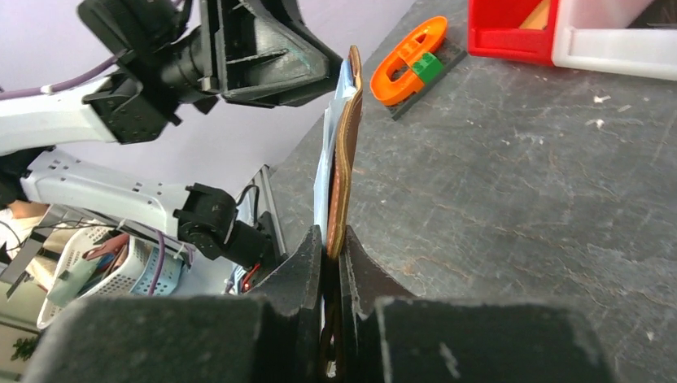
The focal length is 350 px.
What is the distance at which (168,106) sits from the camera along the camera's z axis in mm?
341

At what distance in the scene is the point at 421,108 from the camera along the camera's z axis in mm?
469

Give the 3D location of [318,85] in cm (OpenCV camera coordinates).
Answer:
(-1.4, -7.7, 25.4)

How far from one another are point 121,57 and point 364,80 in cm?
45.0

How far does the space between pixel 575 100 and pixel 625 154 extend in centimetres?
7.5

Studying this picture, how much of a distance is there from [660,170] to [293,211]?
464mm

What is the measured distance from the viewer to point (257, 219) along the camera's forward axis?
0.653m

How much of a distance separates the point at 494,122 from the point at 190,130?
0.634 metres

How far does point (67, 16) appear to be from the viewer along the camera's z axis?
1.996ft

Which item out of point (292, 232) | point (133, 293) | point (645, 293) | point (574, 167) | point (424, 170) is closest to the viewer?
point (645, 293)

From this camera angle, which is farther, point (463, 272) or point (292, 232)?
point (292, 232)

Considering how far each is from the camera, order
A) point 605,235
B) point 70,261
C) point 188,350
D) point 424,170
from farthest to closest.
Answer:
point 70,261, point 424,170, point 605,235, point 188,350

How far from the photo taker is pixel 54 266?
2.976 feet

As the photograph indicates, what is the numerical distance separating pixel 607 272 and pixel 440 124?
246 millimetres

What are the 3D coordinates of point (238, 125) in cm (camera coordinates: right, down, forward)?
(-22.4, -14.8, 78.8)

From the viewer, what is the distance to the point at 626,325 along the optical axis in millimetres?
197

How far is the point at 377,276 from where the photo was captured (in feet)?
0.296

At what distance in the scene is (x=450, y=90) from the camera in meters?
0.443

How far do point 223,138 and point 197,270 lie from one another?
11.92 inches

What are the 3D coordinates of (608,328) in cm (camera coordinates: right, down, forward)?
(15.5, 7.9, 20.2)

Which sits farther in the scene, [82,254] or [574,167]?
[82,254]

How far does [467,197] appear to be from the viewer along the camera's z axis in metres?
0.331

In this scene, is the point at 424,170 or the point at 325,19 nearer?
the point at 424,170
